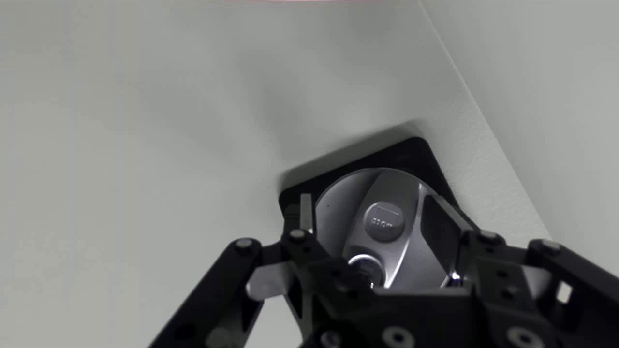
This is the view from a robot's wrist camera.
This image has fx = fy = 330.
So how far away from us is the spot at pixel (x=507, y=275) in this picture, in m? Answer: 0.093
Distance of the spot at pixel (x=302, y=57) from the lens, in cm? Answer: 20.7
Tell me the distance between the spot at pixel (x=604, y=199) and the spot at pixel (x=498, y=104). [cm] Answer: 7.7
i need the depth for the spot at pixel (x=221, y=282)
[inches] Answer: 3.9
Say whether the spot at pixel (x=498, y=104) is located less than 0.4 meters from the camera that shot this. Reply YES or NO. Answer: YES.
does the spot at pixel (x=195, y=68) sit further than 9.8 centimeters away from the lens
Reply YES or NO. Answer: YES.
